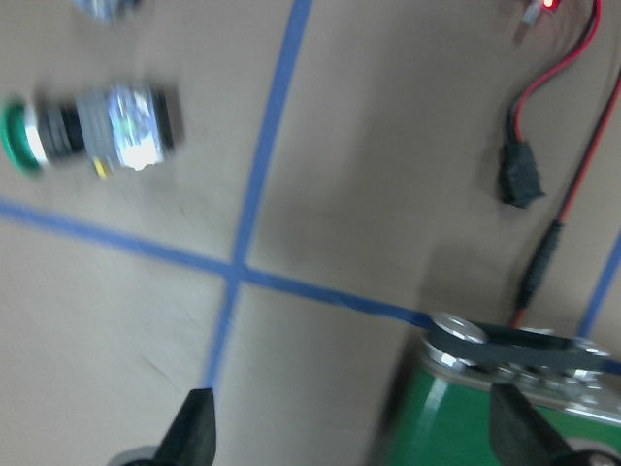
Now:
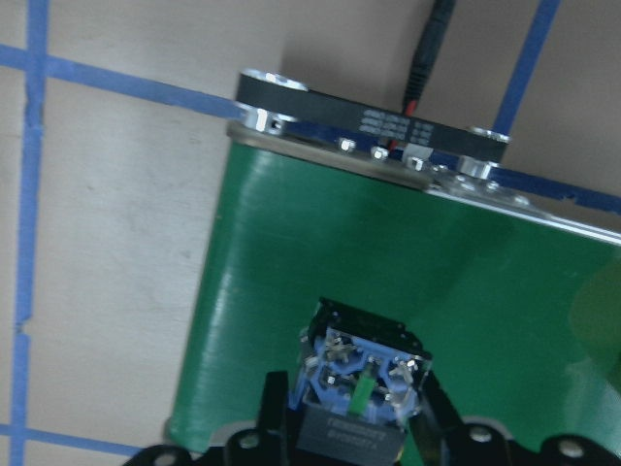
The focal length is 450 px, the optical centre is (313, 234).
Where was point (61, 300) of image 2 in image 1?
hidden
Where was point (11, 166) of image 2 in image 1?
[198, 346]
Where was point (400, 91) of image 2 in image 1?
[511, 300]
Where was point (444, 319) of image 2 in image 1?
out of view
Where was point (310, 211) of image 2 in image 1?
[477, 422]
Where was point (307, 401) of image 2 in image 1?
out of view
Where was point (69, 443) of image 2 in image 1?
out of view
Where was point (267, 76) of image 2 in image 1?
[460, 332]
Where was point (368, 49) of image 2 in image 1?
[490, 271]
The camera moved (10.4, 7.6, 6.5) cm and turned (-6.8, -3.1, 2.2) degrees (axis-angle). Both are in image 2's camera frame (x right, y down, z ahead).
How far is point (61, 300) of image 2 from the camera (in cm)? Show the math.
Same point in image 1: hidden, so can't triangulate
Depth: about 26.7 cm
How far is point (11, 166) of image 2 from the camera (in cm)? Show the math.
Same point in image 1: (198, 346)
Lens distortion: small
With the camera's turn undone = (198, 346) rotated by (6.8, 3.1, -2.2) degrees = (229, 293)
Parallax in x = 229 - 11 = 218 px
Pixels from centre = 229 - 313 = -84 px
Depth = (focal length * move right - pixels from centre * move ahead) / parallax = (450 * 10.4 - (-84) * 6.5) / 218 = (4680 - (-546)) / 218 = 5226 / 218 = 24.0 cm
